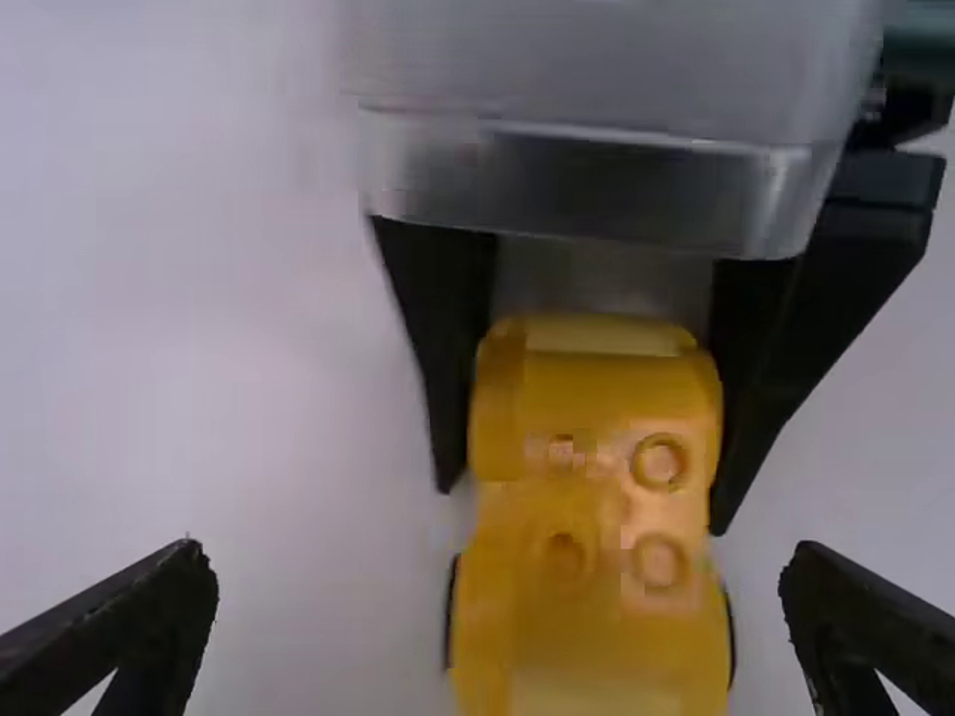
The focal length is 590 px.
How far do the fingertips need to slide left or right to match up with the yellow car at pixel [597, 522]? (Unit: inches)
Right by 0.9 in.
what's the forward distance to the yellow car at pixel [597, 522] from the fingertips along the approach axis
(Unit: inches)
Approx. 0.9 in.
